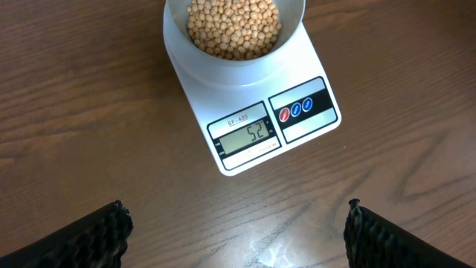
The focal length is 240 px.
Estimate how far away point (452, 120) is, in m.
0.30
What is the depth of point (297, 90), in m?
0.27
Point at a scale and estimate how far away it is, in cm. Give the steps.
Location: (263, 103)
Edge pixels: (186, 95), (310, 41)
Size in pixels = sqrt((310 - 186)^2 + (95 - 41)^2) = 135 px
Real size ≈ 15.0 cm
Distance from the camera = focal length * real size / size in pixels = 240 * 15.0 / 135 = 26.7 cm
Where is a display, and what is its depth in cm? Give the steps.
Location: (251, 133)
Edge pixels: (222, 146), (266, 127)
Size in pixels = sqrt((266 - 222)^2 + (146 - 127)^2) = 48 px
Real size ≈ 5.2 cm
Distance from the camera = focal length * real size / size in pixels = 240 * 5.2 / 48 = 26.0 cm
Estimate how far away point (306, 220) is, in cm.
28.0
